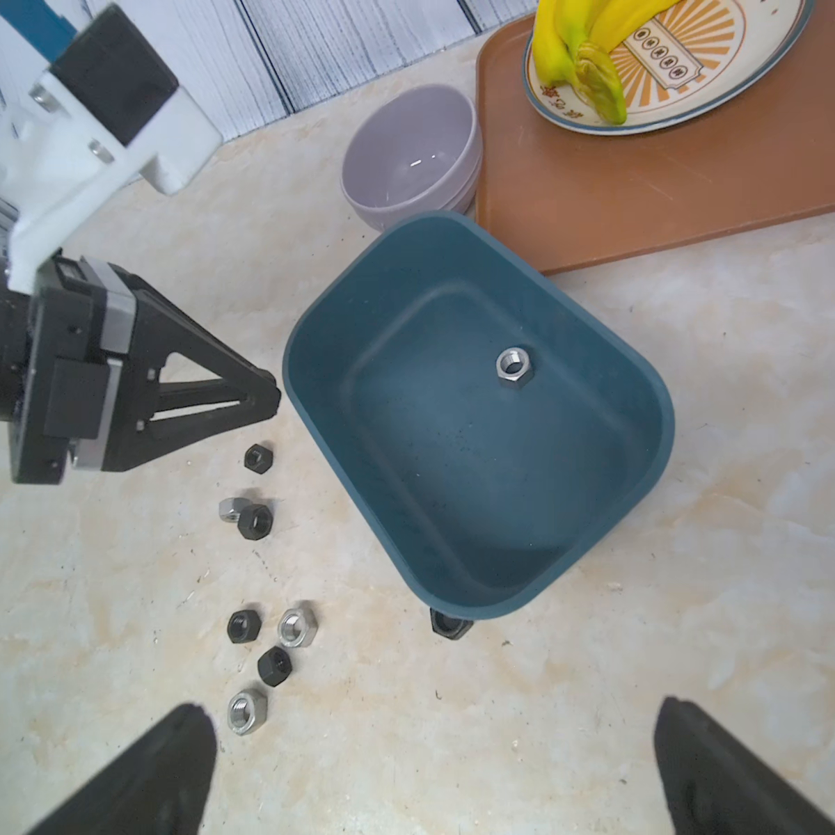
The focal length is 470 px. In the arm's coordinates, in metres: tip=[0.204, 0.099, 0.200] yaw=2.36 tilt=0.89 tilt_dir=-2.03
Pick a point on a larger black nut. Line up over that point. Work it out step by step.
Larger black nut: pixel (257, 459)
Where the gripper would land: (562, 665)
Gap right in the picture ≈ -0.229 m
Gap up in the picture ≈ 0.137 m
Picture right, in the arm's axes = (cos(yaw), sin(yaw)) = (cos(2.36), sin(2.36)) = (-0.710, 0.704)
Picture up, in the arm's axes = (-sin(yaw), cos(yaw)) = (-0.704, -0.710)
Move = gap right · picture right + gap up · picture up = -0.229 · (-0.710, 0.704) + 0.137 · (-0.704, -0.710) = (0.066, -0.258) m
Target = tip + move = (0.204, 0.099) + (0.066, -0.258) = (0.270, -0.159) m
Distance to move = √(0.066² + (-0.258)²) = 0.266 m
Lined up already (within 0.02 m)? 0.266 ≥ 0.02, so no
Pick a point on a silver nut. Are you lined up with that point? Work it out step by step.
Silver nut: pixel (299, 624)
Where the gripper would land: (562, 665)
Gap right in the picture ≈ -0.175 m
Gap up in the picture ≈ 0.020 m
Picture right, in the arm's axes = (cos(yaw), sin(yaw)) = (cos(2.36), sin(2.36)) = (-0.710, 0.704)
Picture up, in the arm's axes = (-sin(yaw), cos(yaw)) = (-0.704, -0.710)
Move = gap right · picture right + gap up · picture up = -0.175 · (-0.710, 0.704) + 0.020 · (-0.704, -0.710) = (0.110, -0.137) m
Target = tip + move = (0.204, 0.099) + (0.110, -0.137) = (0.314, -0.038) m
Distance to move = √(0.110² + (-0.137)²) = 0.176 m
Lined up (within 0.02 m)? 0.176 ≥ 0.02, so no
